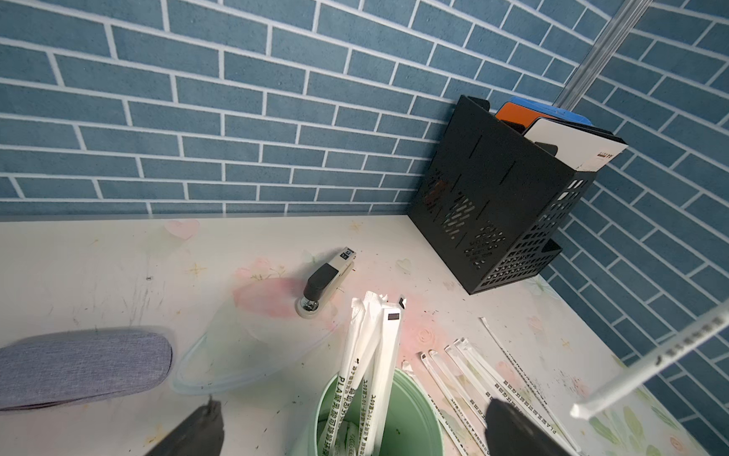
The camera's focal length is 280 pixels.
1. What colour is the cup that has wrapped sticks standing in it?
The cup is light green.
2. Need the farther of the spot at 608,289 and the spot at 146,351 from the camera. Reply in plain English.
Between the spot at 608,289 and the spot at 146,351, the object deeper in the scene is the spot at 608,289.
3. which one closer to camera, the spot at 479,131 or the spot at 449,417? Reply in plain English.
Looking at the spot at 479,131 and the spot at 449,417, what sits nearer the lens is the spot at 449,417.
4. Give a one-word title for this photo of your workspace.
Tabletop
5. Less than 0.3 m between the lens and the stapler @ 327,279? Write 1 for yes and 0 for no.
0
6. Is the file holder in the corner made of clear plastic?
No, the file holder is solid black with cut-out slots.
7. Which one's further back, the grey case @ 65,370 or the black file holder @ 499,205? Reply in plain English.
Out of the grey case @ 65,370 and the black file holder @ 499,205, the one further from the camera is the black file holder.
